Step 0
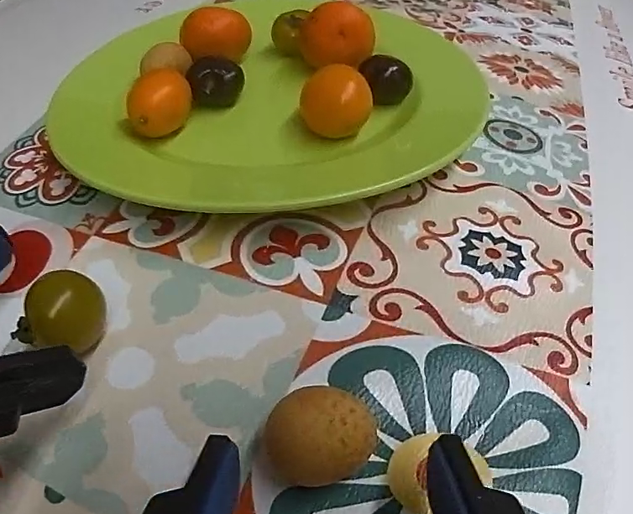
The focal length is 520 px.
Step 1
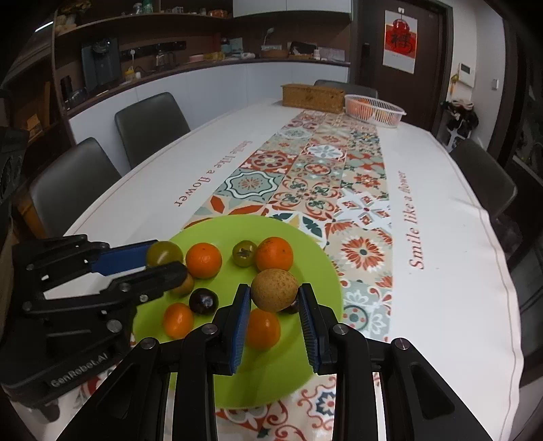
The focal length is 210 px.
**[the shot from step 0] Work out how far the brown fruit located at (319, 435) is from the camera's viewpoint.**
11.6 centimeters from the camera.

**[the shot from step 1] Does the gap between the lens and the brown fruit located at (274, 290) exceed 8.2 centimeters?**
yes

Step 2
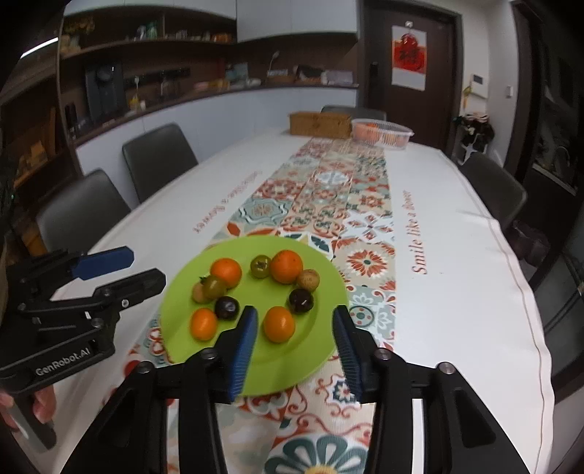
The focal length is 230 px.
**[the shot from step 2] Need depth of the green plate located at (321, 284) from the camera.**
It's roughly 26.1 centimeters from the lens.

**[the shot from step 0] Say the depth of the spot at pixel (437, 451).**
Close to 10.6 centimeters.

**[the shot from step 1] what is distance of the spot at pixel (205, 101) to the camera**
117.0 centimeters.

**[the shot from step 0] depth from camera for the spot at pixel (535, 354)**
It's 15.8 centimeters away.

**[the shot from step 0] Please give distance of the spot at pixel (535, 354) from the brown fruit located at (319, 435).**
It comes to 8.3 centimeters.

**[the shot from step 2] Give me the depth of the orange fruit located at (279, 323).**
The depth is 20.9 centimeters.

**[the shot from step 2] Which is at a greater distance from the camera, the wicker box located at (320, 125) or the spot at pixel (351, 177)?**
I'd go with the wicker box located at (320, 125).

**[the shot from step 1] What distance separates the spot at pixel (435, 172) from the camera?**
The camera is 41.6 centimeters from the spot at pixel (435, 172).

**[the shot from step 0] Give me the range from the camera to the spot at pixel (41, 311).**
Somewhere near 13.9 centimeters.

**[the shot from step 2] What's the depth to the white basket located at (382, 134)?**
That's 74.0 centimeters.

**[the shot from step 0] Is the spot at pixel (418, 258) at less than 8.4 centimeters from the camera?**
no

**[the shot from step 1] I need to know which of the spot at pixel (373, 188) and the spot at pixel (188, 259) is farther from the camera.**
The spot at pixel (373, 188) is further.

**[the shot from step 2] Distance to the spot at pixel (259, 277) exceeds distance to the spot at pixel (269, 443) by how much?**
It's 13.5 centimeters deeper.

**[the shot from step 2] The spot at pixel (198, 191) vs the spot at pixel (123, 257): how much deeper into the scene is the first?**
It's 35.6 centimeters farther away.

